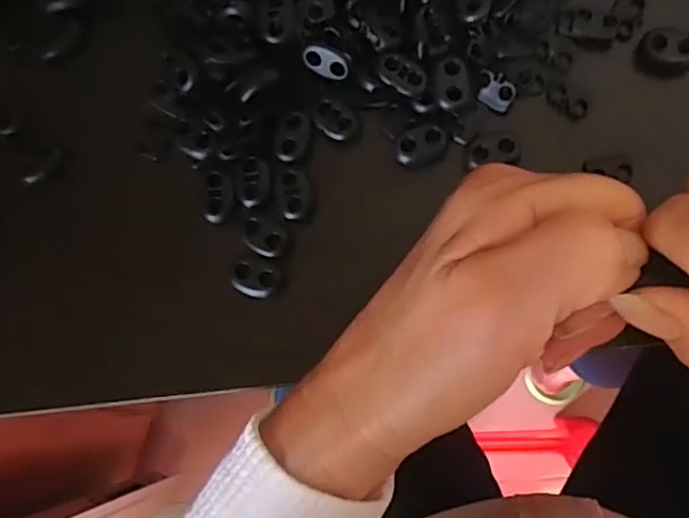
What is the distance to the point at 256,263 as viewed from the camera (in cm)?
24.6

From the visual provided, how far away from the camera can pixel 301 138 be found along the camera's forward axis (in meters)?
0.254

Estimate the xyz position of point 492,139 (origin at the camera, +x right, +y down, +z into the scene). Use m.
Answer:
(0.057, -0.045, 0.239)

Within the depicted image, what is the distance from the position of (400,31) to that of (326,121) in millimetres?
45

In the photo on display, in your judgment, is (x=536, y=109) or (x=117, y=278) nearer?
(x=536, y=109)

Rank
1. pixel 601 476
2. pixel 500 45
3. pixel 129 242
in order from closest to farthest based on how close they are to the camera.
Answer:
pixel 500 45
pixel 601 476
pixel 129 242

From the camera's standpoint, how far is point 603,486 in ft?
1.530

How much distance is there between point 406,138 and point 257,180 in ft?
0.200

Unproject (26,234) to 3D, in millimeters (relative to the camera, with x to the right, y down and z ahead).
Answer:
(-259, -19, 535)

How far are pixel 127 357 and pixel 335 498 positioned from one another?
1.587 feet

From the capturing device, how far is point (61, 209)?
0.565 m

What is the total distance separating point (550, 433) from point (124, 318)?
1.927 ft

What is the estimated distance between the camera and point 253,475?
0.179 m

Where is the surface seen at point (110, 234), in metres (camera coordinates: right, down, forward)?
(-0.222, -0.022, 0.619)

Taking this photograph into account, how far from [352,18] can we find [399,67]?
1.13 inches

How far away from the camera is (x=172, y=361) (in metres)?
0.662

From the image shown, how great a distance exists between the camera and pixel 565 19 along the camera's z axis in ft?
0.809

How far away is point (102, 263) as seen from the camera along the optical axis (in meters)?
0.600

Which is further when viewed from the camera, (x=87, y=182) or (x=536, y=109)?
(x=87, y=182)

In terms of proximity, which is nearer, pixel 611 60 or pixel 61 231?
pixel 611 60

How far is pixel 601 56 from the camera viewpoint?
9.79 inches

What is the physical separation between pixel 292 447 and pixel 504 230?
86 millimetres

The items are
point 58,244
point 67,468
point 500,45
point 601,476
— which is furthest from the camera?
point 67,468
